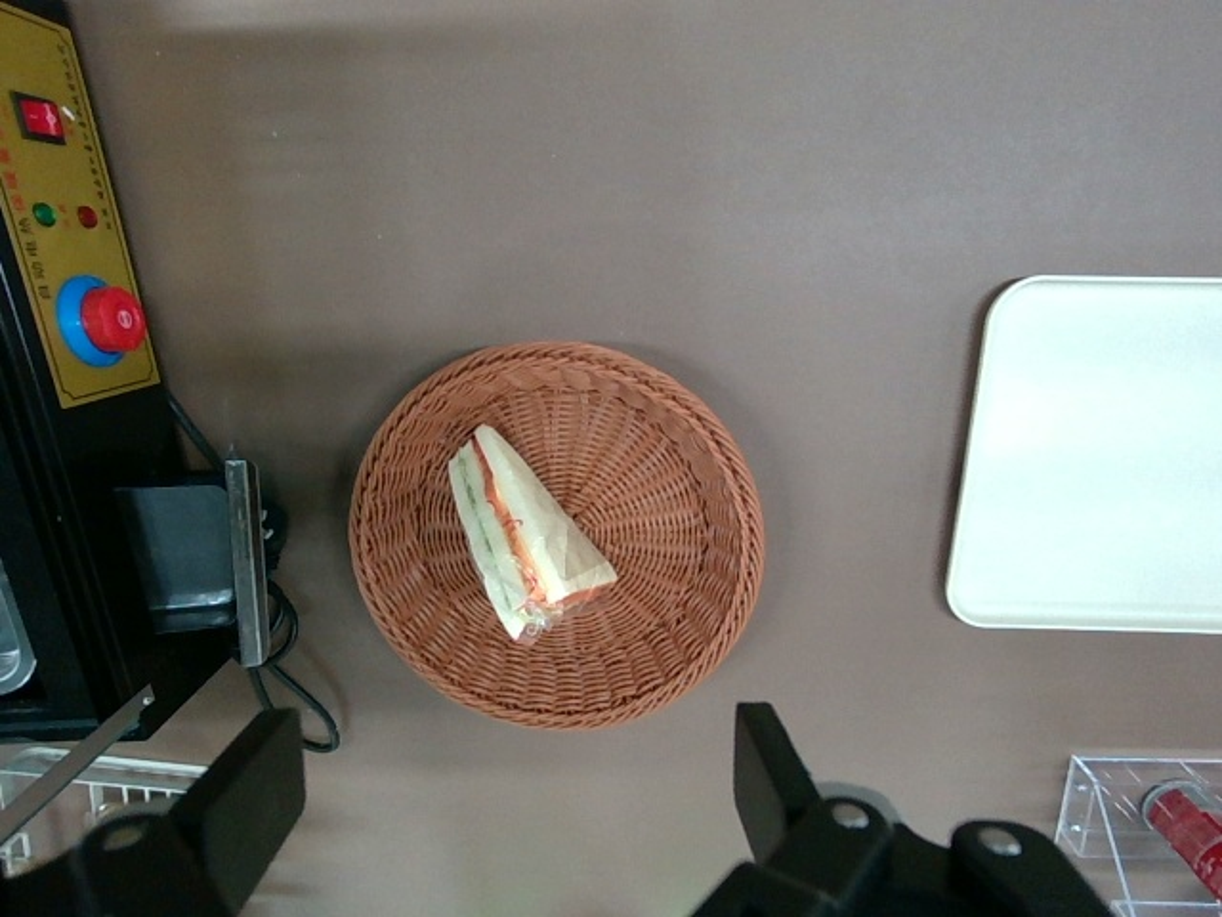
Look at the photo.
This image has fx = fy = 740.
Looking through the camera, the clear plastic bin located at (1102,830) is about 63.1 centimetres away.
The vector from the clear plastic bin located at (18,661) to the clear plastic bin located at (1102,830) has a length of 84.8 centimetres.
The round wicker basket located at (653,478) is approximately 29.0 centimetres in width.
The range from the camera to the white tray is 54.6 centimetres.
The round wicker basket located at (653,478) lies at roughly 54.5 centimetres from the camera.
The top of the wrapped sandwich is 13.3 centimetres above the table.
